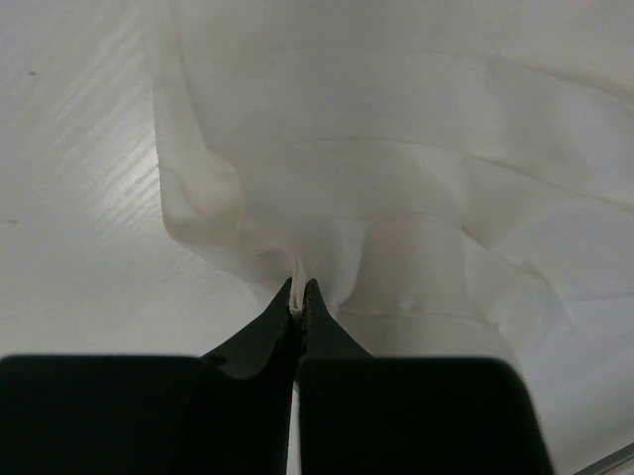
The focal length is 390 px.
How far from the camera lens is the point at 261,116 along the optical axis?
158 mm

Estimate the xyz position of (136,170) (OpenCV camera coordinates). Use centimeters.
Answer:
(-7.6, -3.0, 16.3)

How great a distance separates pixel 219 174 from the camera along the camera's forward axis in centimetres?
16.7

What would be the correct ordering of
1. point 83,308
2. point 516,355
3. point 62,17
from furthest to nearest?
point 516,355
point 83,308
point 62,17

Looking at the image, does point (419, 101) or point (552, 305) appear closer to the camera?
point (419, 101)

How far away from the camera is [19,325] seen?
0.191 meters

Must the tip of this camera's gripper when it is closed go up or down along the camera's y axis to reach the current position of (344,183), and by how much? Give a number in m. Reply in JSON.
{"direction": "up", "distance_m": 0.043}

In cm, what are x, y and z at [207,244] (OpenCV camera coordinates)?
(-5.1, 0.2, 18.1)

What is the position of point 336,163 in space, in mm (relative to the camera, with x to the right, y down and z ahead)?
(8, -34, 172)

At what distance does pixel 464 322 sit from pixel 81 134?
20.9 cm

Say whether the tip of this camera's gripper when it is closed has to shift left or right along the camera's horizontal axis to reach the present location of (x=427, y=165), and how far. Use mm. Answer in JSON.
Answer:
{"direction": "right", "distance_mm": 56}

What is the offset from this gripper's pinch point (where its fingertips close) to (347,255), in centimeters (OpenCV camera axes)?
(2.1, -0.9, 4.3)

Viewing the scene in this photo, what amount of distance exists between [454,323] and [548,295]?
5.5 cm

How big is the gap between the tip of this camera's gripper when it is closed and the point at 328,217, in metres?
0.044

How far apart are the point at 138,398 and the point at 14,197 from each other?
17.5cm

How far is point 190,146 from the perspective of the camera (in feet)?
0.528

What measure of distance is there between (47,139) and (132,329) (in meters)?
0.098

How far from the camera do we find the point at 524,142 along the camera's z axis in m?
0.176

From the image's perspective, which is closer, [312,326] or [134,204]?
[312,326]

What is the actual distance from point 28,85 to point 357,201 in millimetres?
138

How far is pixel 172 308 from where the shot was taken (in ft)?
0.644

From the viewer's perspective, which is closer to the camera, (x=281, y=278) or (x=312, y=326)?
(x=312, y=326)

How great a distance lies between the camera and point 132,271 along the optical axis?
0.184m

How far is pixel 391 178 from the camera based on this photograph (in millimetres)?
178

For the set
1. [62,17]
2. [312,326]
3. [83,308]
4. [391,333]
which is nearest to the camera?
[312,326]

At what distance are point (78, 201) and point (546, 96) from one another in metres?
0.207

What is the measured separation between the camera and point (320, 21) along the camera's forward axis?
5.73 inches
